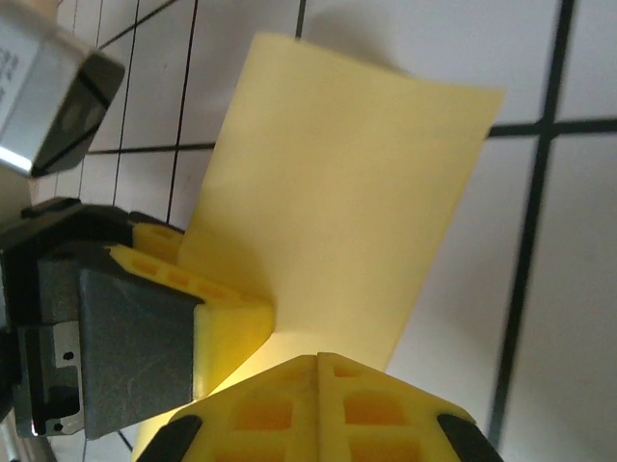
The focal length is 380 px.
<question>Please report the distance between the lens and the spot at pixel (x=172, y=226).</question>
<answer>17.4 cm</answer>
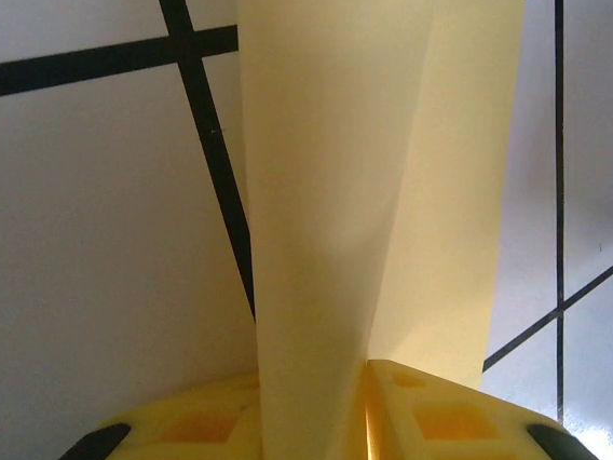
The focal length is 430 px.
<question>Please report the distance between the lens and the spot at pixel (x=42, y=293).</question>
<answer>6.5 cm</answer>
